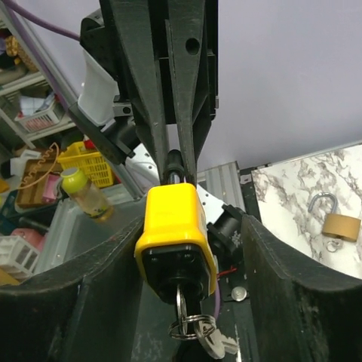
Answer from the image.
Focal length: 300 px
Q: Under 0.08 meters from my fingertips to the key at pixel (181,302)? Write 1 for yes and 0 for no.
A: 1
